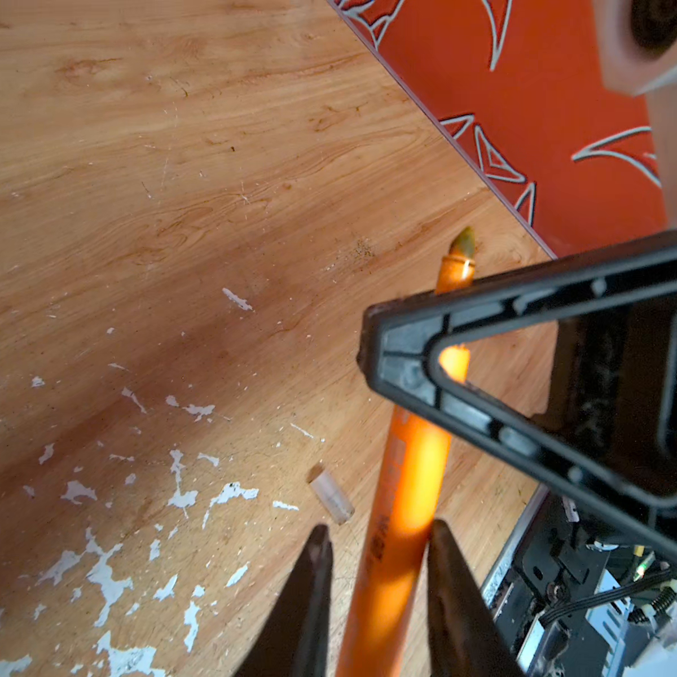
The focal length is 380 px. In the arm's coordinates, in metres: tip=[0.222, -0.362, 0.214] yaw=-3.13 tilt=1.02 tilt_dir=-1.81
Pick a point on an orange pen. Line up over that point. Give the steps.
Orange pen: at (406, 487)
Going straight down, the gripper lands at: (368, 545)
Offset right in the image ≈ 0.001 m
Offset up in the image ≈ 0.010 m
Image right, in the arm's axes = (cos(yaw), sin(yaw)) = (cos(-3.13), sin(-3.13)) = (-1.000, -0.012)
Image up, in the arm's axes = (-sin(yaw), cos(yaw)) = (0.012, -1.000)
Move = offset right × image right + offset up × image up = 0.001 × (-1.000, -0.012) + 0.010 × (0.012, -1.000) = (-0.001, -0.010) m
Target = tip + move = (0.222, -0.362) + (-0.001, -0.010) = (0.221, -0.372) m
Length of the move = √((-0.001)² + (-0.010)²) = 0.010 m
Lined up to begin with (within 0.02 m)? 0.010 < 0.02, so yes
